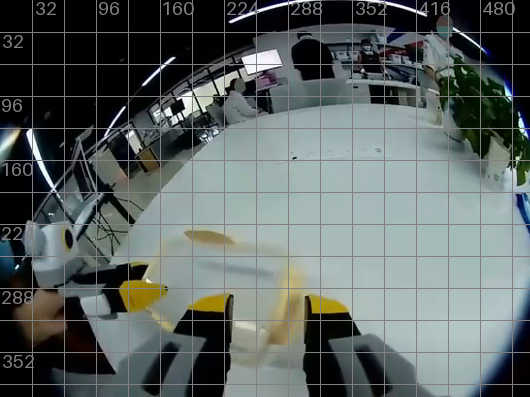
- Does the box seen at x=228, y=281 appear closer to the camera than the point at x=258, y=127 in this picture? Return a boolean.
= True
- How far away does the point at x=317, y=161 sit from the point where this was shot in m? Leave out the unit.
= 0.362
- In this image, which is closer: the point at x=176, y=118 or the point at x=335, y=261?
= point at x=335, y=261
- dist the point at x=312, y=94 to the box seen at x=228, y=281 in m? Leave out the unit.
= 0.932
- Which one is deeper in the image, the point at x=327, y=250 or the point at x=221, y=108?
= point at x=221, y=108
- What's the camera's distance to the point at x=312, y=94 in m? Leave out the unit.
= 0.747
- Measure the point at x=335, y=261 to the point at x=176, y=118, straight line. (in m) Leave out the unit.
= 4.923
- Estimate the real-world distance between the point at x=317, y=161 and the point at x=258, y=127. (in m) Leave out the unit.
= 0.501
